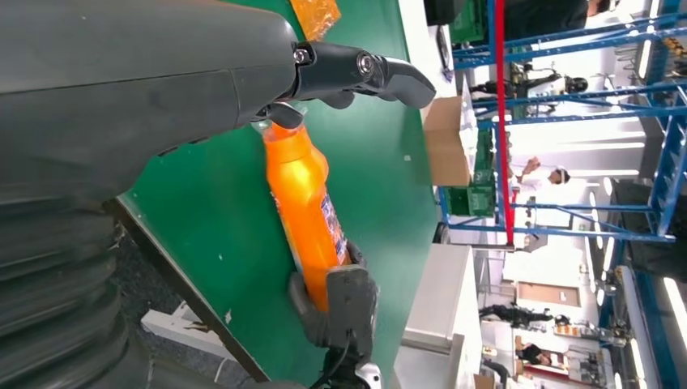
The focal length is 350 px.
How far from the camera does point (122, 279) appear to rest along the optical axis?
999 millimetres

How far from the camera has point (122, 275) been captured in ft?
3.280
